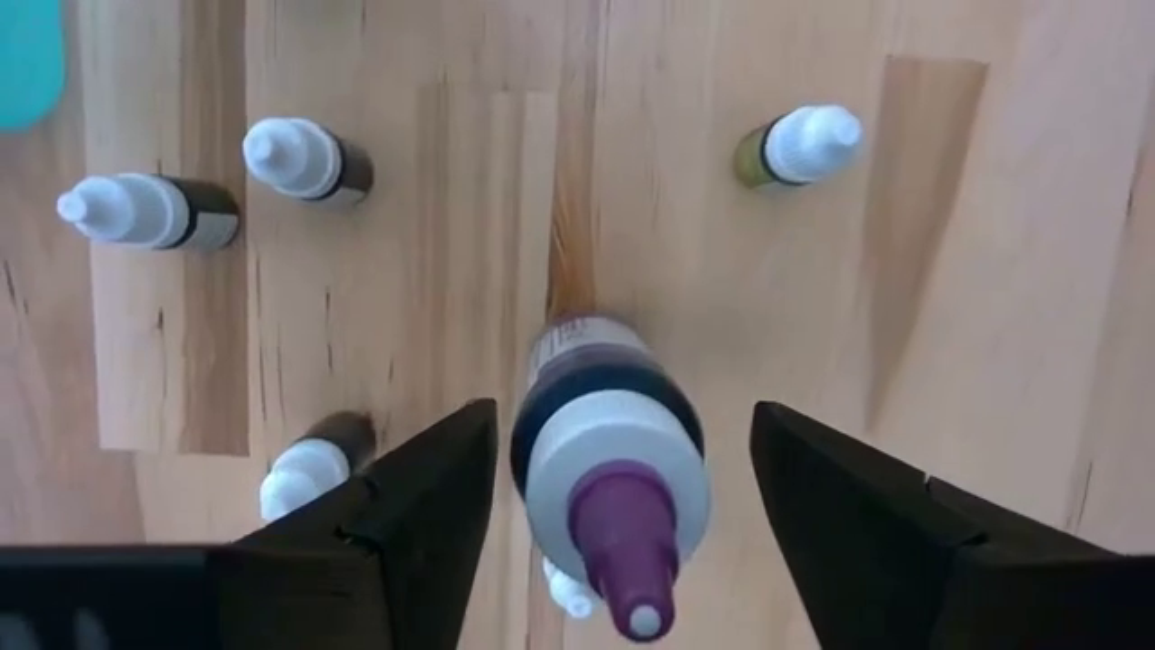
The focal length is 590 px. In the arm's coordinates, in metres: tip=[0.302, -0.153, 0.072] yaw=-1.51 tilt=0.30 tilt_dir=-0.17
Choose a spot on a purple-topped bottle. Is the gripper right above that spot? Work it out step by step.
Purple-topped bottle: at (607, 463)
Spot straight below the gripper: (636, 432)
Error right in the image ~ -0.009 m
Error up in the image ~ 0.004 m
Image right, in the arm's axes = (cos(yaw), sin(yaw)) = (cos(-1.51), sin(-1.51)) = (0.061, -0.998)
Image up, in the arm's axes = (-sin(yaw), cos(yaw)) = (0.998, 0.061)
Move = error right * image right + error up * image up = -0.009 * (0.061, -0.998) + 0.004 * (0.998, 0.061) = (0.003, 0.009) m
New position = tip + move = (0.302, -0.153) + (0.003, 0.009) = (0.305, -0.144) m
Distance to move = sqrt(0.003**2 + 0.009**2) = 0.009 m
Lined up (within 0.02 m)? 0.009 < 0.02, so yes
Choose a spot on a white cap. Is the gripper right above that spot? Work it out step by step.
White cap: at (816, 136)
Spot straight below the gripper: (636, 432)
Error right in the image ~ 0.044 m
Error up in the image ~ 0.061 m
Image right, in the arm's axes = (cos(yaw), sin(yaw)) = (cos(-1.51), sin(-1.51)) = (0.061, -0.998)
Image up, in the arm's axes = (-sin(yaw), cos(yaw)) = (0.998, 0.061)
Move = error right * image right + error up * image up = 0.044 * (0.061, -0.998) + 0.061 * (0.998, 0.061) = (0.064, -0.040) m
New position = tip + move = (0.302, -0.153) + (0.064, -0.040) = (0.366, -0.193) m
Distance to move = sqrt(0.064**2 + (-0.040)**2) = 0.075 m
Lined up (within 0.02 m)? 0.075 >= 0.02, so no
